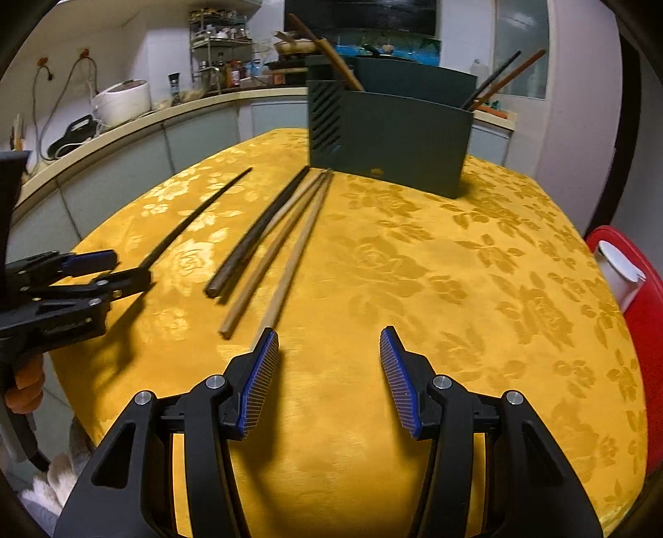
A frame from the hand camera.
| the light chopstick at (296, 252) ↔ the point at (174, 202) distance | 19.9 cm |
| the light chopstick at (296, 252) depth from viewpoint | 18.9 cm |
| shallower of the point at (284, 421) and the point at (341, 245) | the point at (284, 421) |
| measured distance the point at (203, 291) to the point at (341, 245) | 11.0 cm |
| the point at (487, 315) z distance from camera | 14.8 cm |
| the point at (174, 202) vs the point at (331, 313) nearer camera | the point at (331, 313) |
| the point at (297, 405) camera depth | 10.8 cm |
